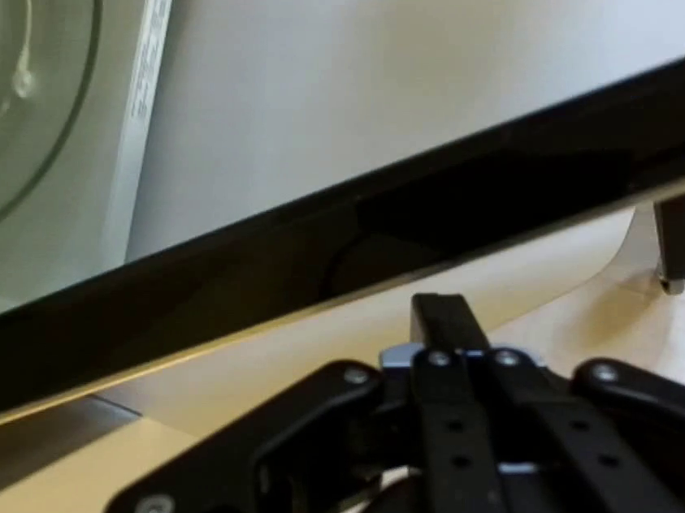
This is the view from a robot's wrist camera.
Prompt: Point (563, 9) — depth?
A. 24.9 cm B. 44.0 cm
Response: B

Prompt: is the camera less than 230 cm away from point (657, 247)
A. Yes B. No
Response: A

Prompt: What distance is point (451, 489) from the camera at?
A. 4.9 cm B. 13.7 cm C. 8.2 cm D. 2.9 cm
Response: C

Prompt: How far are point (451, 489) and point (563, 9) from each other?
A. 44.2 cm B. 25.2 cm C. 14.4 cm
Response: A

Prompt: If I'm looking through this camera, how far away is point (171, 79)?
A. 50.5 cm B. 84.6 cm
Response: A

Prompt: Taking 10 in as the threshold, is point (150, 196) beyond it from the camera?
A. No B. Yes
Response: B

